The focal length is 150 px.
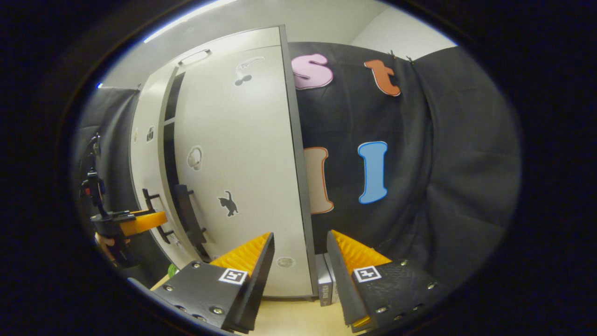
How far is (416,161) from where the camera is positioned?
579 millimetres

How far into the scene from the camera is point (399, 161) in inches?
22.70

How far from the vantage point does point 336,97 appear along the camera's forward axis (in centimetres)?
52.3

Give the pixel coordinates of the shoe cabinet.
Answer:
(224, 42)

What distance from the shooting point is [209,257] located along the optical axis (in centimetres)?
26.6

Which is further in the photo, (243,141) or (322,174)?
(322,174)

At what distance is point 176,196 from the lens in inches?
8.12

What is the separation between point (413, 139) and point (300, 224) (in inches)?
27.09

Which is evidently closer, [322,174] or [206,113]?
[206,113]

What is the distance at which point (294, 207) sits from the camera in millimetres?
261

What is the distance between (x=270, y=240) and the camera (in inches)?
5.12

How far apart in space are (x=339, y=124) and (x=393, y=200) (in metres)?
0.480

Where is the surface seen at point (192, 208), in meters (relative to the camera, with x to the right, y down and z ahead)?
(-0.200, 0.078, 0.219)

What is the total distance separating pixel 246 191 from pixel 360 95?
0.602 meters

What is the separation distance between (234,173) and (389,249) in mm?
951

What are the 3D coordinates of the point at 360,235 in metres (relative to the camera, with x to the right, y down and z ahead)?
(0.304, 0.361, 0.639)

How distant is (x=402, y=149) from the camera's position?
1.860 ft

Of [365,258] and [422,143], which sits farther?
[422,143]
